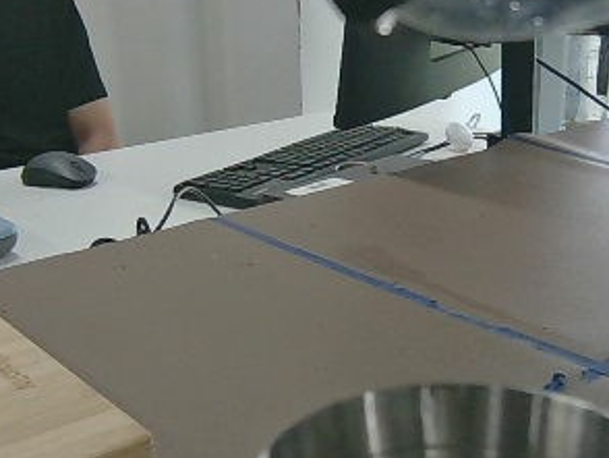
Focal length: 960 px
- Compute the depth of the surface at (496, 197) in camera coordinates. In cm, please. Round it.
= 87
- I need to know which of the surface at (394, 110) and the surface at (301, 378) is farther from the camera.
= surface at (394, 110)
- Distance from camera: which is greater, the surface at (137, 187) or the surface at (576, 135)?
= surface at (137, 187)
- In the actual world, the surface at (137, 187) is how far from the surface at (576, 135) (cm)? Round it.
= 58
- is the camera less than 60cm away from the surface at (257, 189)
Yes or no?
= No
- Determine whether the surface at (545, 380) is located at a distance greater than 40cm from the camera. Yes or no?
= Yes
